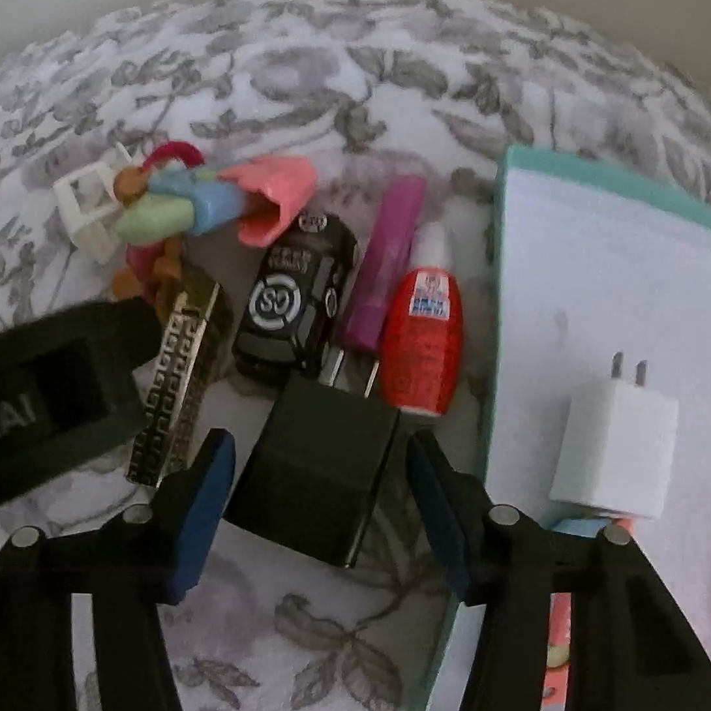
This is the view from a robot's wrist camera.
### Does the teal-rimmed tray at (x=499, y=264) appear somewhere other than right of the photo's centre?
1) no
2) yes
1

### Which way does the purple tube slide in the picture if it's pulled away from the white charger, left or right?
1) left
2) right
1

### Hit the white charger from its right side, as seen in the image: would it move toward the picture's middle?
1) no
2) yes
2

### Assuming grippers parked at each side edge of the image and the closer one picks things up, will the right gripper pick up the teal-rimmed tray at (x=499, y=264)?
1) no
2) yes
2

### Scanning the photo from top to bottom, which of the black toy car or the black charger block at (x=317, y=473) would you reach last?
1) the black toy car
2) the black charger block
2

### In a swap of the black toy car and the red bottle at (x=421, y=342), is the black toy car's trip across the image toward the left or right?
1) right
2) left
1

